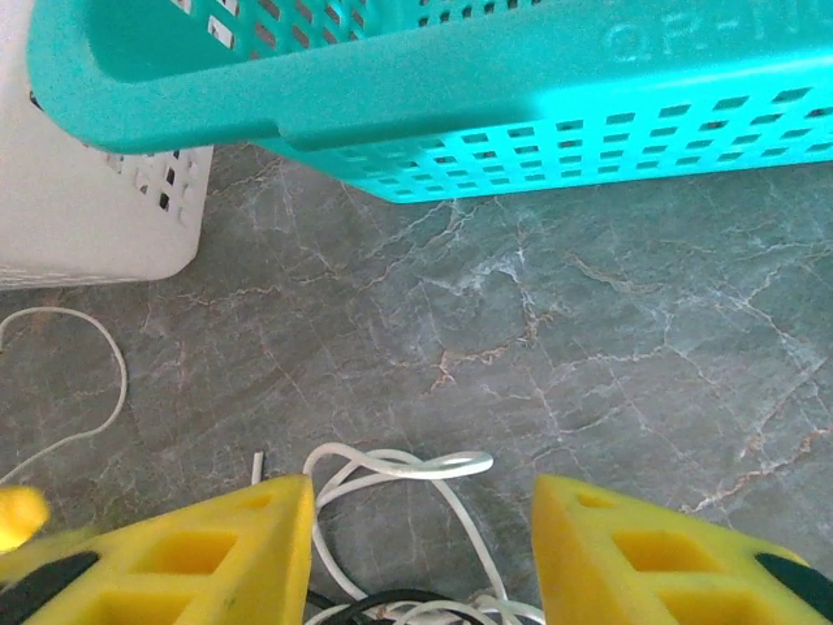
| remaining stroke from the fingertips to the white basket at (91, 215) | 7.6 centimetres. |
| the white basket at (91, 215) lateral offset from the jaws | Left 9.7 centimetres. |
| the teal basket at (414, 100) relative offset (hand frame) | Left 0.1 centimetres, then up 6.8 centimetres, then forward 0.8 centimetres. |
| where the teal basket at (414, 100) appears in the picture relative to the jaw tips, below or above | Above. |
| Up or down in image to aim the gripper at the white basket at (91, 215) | Up. |
